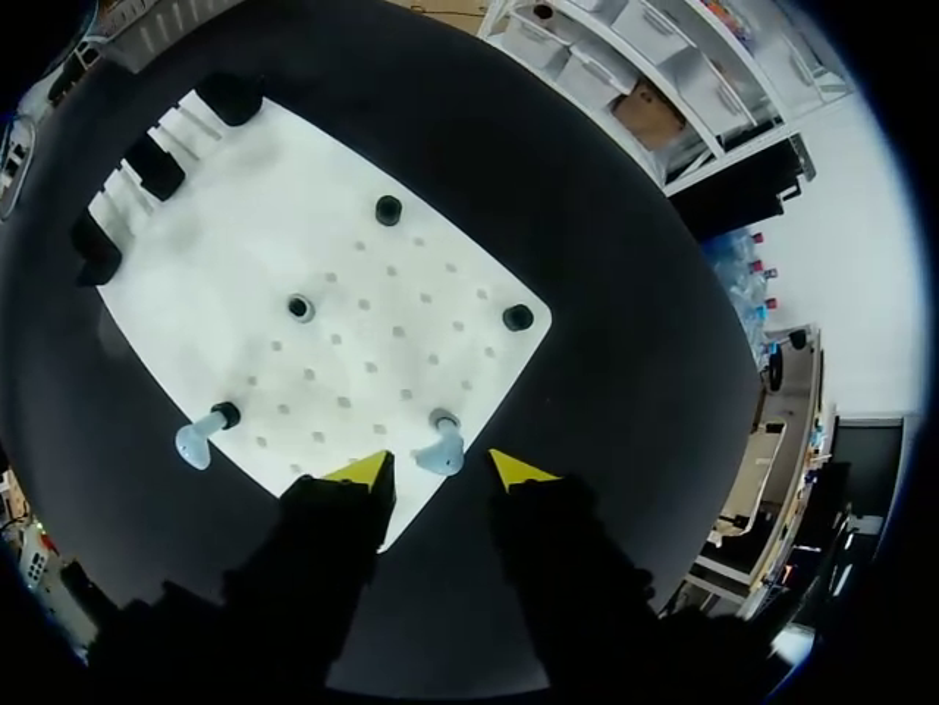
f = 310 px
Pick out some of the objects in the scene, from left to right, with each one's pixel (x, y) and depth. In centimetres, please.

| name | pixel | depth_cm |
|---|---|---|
| light blue plastic peg | [219, 417] | 10.1 |
| white perforated board | [289, 279] | 12.6 |
| light blue plastic peg | [445, 457] | 10.7 |

